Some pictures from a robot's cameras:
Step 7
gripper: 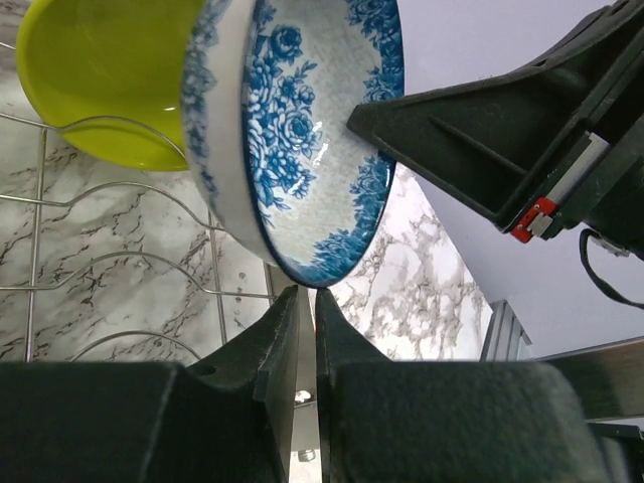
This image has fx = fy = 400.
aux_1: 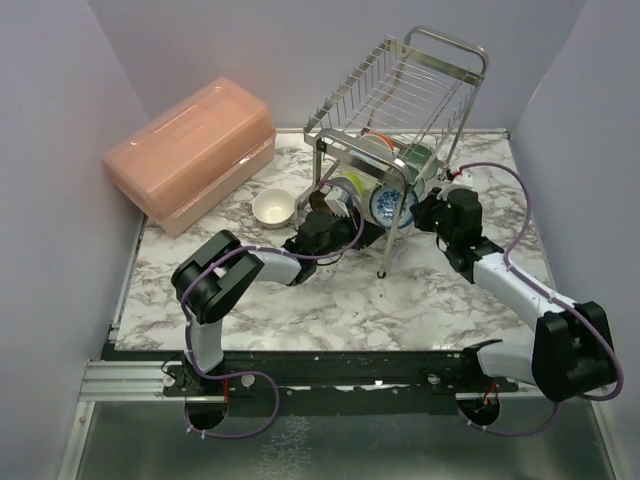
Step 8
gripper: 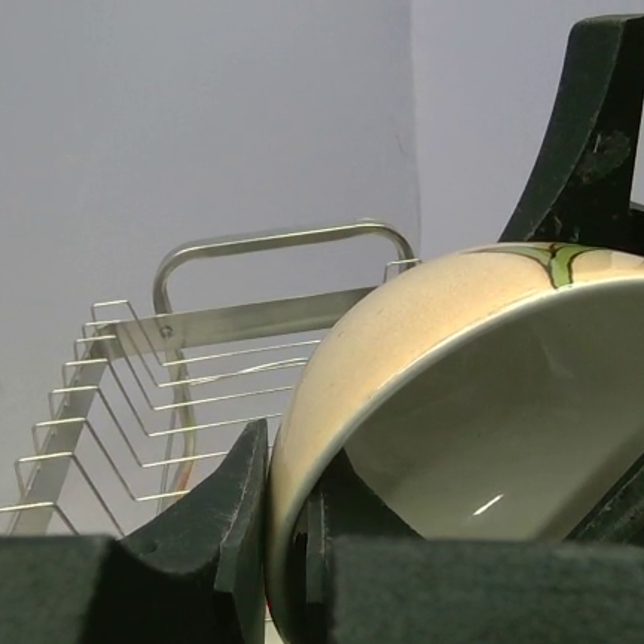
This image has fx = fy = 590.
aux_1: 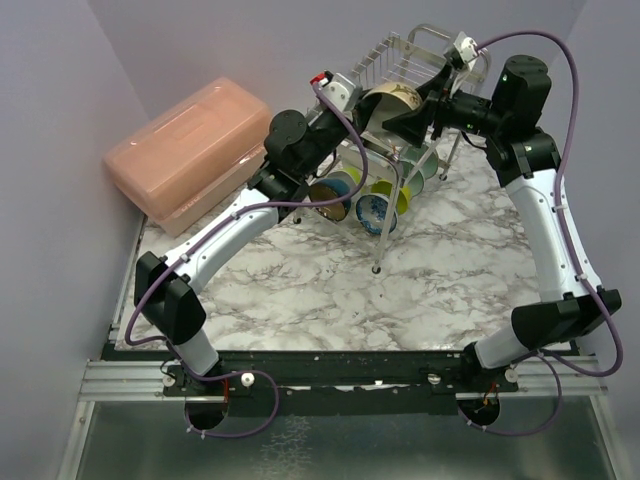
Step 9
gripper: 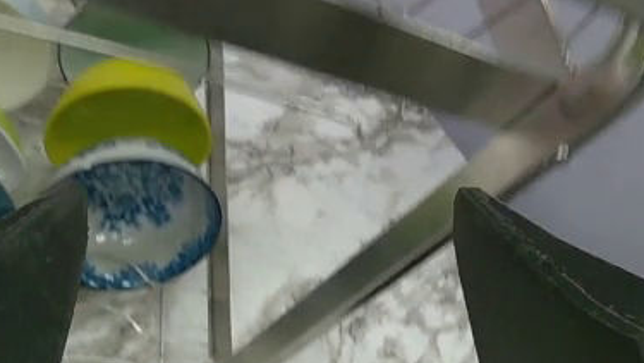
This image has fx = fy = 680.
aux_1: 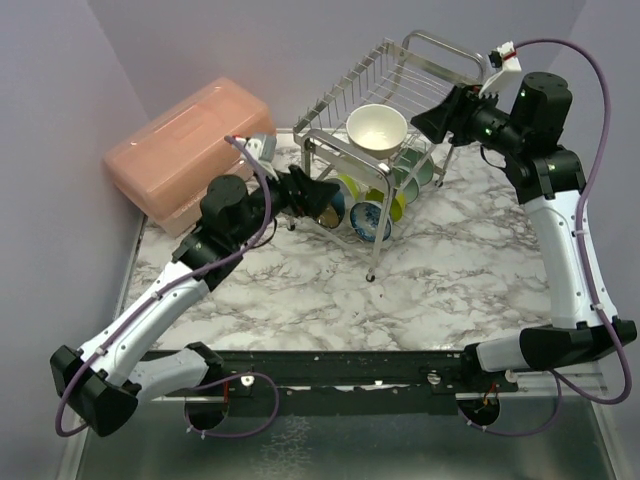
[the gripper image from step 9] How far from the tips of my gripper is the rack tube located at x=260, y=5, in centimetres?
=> 5.5 cm
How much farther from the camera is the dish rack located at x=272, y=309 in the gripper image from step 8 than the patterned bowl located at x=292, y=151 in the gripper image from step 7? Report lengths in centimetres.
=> 26.2 cm
